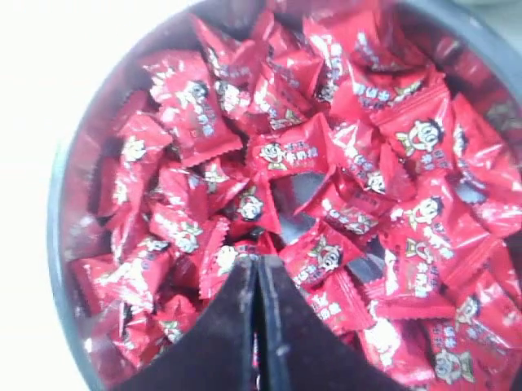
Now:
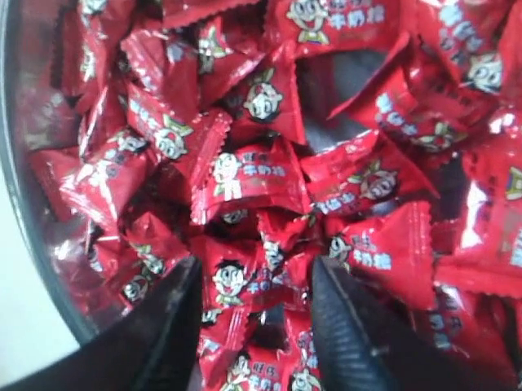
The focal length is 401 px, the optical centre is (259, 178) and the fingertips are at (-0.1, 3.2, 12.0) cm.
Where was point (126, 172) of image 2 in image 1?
[155, 265]
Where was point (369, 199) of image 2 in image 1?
[325, 268]
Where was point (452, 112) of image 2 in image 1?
[366, 208]
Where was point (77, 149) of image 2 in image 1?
[111, 255]
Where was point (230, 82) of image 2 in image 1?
[227, 197]
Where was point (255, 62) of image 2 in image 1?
[243, 183]
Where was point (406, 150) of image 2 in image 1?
[343, 232]
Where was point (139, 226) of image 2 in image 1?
[170, 307]
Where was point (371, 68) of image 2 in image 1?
[315, 184]
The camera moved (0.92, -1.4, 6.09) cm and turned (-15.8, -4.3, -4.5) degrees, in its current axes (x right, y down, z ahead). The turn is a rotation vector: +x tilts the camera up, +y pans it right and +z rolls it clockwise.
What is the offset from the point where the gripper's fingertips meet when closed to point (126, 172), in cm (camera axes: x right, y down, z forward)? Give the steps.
Match in image 1: (155, 265)
Lens distortion: small
Without the rotation = (155, 265) rotated by (15.8, 4.3, 4.5) degrees = (186, 146)
Parallax in x = 186 - 126 = 60 px
Pixels from centre = 186 - 259 = -73 px
Depth = (focal length * move right - pixels from centre * move ahead) / parallax = (401 * 0.92 - (-73) * 6.09) / 60 = (368.92 - (-444.57)) / 60 = 813.49 / 60 = 13.6 cm
Right of the camera = (x - centre x) * depth / focal length = (126 - 259) * 13.6 / 401 = -4.5 cm
Down from the camera = (y - centre y) * depth / focal length = (172 - 178) * 13.6 / 401 = -0.2 cm
Offset = (right, down, depth) - fingertips = (-4.5, -0.2, 13.6) - (-0.1, 3.2, 12.0) = (-4.4, -3.4, 1.6) cm
Between the fingers? no
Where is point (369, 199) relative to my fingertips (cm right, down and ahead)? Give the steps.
Match in image 1: (325, 268)
Lens distortion: small
Without the rotation = (325, 268) rotated by (15.8, 4.3, 4.5) degrees = (352, 162)
Parallax in y = 162 - 199 = -37 px
Pixels from centre = 162 - 178 = -16 px
Depth = (focal length * move down - pixels from centre * move ahead) / parallax = (401 * (-1.4) - (-16) * 6.09) / (-37) = (-561.4 - (-97.44)) / (-37) = -463.96 / (-37) = 12.5 cm
Right of the camera = (x - centre x) * depth / focal length = (369 - 259) * 12.5 / 401 = 3.4 cm
Down from the camera = (y - centre y) * depth / focal length = (199 - 178) * 12.5 / 401 = 0.7 cm
Offset = (right, down, depth) - fingertips = (3.4, 0.7, 12.5) - (-0.1, 3.2, 12.0) = (3.5, -2.5, 0.5) cm
Between the fingers? no
